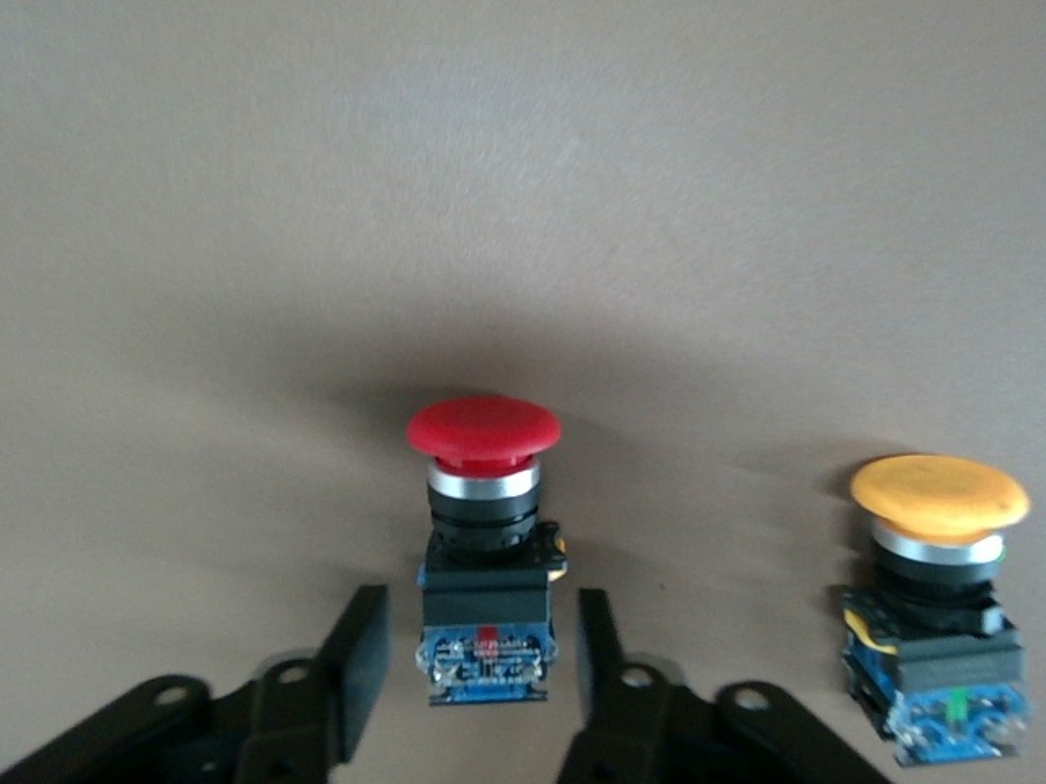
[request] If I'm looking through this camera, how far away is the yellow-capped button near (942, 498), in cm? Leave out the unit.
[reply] 16
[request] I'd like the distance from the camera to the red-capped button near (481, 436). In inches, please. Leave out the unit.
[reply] 6
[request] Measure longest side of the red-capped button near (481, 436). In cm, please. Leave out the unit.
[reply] 4
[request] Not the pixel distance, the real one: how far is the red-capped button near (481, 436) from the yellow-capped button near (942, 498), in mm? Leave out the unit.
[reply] 119
